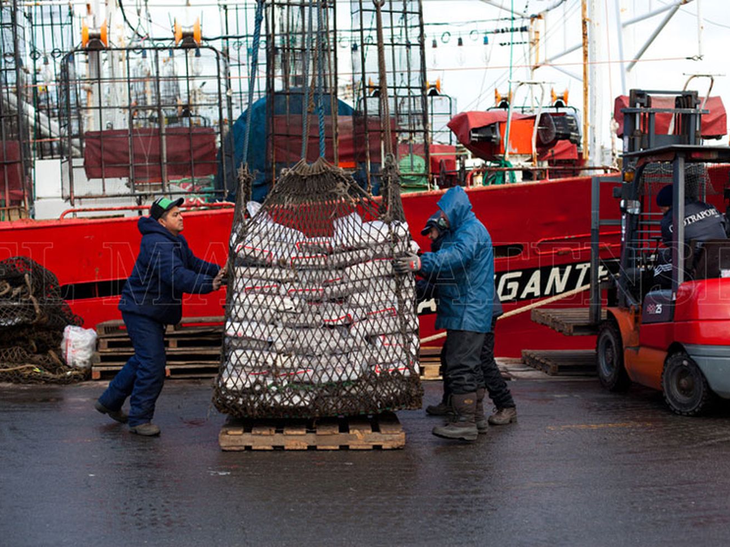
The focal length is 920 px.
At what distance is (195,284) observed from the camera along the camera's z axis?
695 cm

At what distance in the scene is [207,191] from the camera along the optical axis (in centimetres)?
1246

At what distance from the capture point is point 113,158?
12.4 metres

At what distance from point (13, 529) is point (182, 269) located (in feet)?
8.50

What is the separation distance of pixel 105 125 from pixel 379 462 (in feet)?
36.5

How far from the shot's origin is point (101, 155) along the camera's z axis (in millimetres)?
12251

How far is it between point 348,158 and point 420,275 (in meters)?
6.44

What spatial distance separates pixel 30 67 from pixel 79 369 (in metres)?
19.7

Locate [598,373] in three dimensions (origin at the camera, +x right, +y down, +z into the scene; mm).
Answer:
(2400, 1032, 9414)

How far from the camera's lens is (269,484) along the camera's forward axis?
5746 mm

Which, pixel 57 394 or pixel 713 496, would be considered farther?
pixel 57 394

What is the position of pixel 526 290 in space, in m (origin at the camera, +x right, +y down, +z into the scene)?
(2.18, 0.23, 12.39)

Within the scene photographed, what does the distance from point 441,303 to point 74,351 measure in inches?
196

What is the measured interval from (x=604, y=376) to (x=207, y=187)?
644cm

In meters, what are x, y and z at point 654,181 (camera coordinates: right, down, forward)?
(2.90, -0.92, 9.21)

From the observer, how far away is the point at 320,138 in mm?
8498

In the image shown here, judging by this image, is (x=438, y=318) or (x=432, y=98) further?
(x=432, y=98)

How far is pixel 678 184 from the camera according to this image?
7779mm

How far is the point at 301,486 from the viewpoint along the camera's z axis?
570cm

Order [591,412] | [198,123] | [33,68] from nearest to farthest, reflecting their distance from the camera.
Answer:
[591,412] → [198,123] → [33,68]

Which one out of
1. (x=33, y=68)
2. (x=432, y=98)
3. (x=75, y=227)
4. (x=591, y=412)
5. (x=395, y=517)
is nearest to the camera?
(x=395, y=517)

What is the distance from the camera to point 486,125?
13738 mm

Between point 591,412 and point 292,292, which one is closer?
point 292,292
